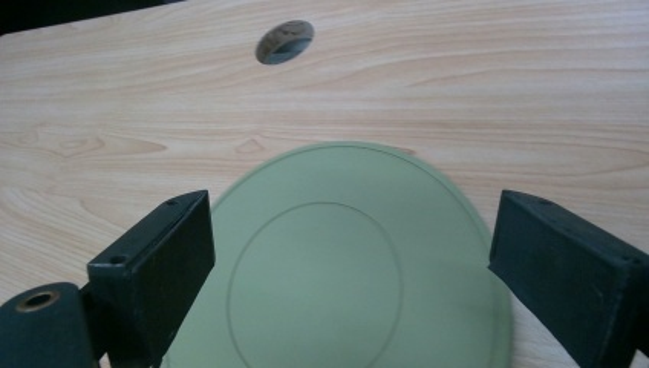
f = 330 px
From where this photo was taken, how far away is the surface at x=189, y=236?
A: 8.2 centimetres
B: 13.5 centimetres
Answer: A
Find the depth of the surface at x=351, y=232.
A: 3.9 centimetres
B: 2.0 centimetres
C: 15.7 centimetres
D: 7.9 centimetres
Answer: C
Quick one: the surface at x=628, y=305 or the surface at x=642, y=236, which is farther out from the camera?
A: the surface at x=628, y=305
B: the surface at x=642, y=236
Answer: B
